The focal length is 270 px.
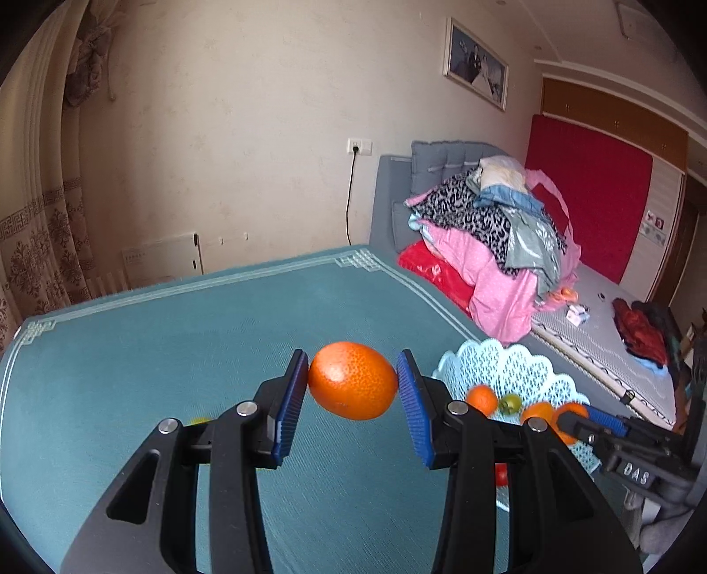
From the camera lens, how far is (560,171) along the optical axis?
7.990 feet

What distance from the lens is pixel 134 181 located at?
883mm

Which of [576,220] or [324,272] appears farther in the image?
[576,220]

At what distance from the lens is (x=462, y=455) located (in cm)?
5.7

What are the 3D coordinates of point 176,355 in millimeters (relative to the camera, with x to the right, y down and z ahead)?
(-213, 80, 274)

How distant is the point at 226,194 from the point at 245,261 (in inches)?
15.75

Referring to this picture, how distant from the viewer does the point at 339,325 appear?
369mm

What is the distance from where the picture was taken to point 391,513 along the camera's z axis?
17.0cm

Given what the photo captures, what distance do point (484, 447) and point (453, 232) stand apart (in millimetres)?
1461

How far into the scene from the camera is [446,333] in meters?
0.378

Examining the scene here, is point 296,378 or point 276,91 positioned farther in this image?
point 276,91

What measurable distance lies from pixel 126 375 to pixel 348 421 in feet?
0.867

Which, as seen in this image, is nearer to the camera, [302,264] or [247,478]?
[247,478]

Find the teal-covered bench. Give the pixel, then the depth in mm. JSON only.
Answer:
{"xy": [177, 336], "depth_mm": 301}

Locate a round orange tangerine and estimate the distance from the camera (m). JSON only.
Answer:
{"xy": [352, 380], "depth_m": 0.110}

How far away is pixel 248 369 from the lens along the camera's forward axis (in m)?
0.284

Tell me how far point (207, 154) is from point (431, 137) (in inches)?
61.28

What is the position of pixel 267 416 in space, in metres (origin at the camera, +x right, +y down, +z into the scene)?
(-0.026, 0.039, 0.076)

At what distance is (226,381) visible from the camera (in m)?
0.263
